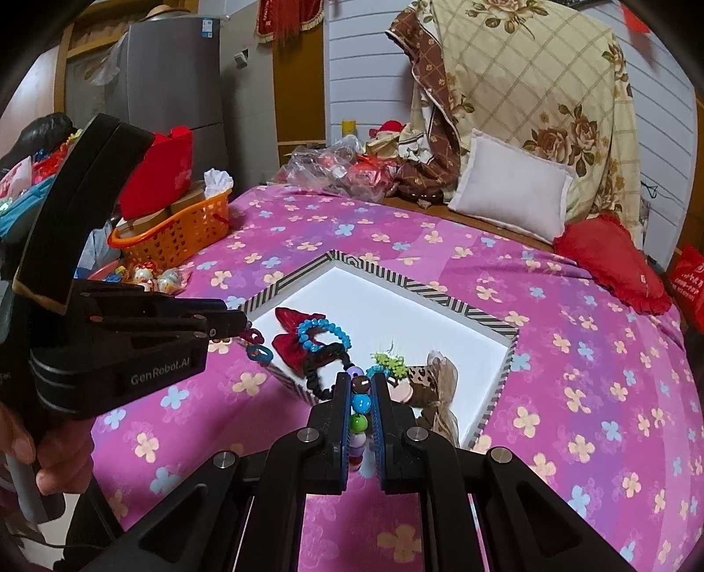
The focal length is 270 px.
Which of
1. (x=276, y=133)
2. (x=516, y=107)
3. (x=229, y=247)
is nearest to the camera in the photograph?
(x=229, y=247)

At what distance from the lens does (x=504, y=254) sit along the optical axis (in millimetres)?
522

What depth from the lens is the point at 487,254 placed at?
51.6 cm

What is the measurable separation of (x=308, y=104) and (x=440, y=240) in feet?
3.556

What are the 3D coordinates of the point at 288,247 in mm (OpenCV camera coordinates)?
(-138, -136, 549)

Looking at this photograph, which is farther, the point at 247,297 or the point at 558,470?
the point at 247,297

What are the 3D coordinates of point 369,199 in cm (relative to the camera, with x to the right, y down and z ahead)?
(4.8, -35.4, 80.1)

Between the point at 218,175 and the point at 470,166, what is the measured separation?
80.9 cm

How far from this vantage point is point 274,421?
263mm

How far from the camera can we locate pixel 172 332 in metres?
0.103

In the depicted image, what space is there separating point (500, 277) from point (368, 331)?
29.4 cm

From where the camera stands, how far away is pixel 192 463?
0.709ft

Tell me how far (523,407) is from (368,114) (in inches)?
48.55

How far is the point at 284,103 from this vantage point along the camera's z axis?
3.568 ft

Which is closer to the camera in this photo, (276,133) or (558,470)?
(558,470)

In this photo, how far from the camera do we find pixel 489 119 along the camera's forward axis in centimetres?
71.9

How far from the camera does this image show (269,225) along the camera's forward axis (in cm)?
64.0
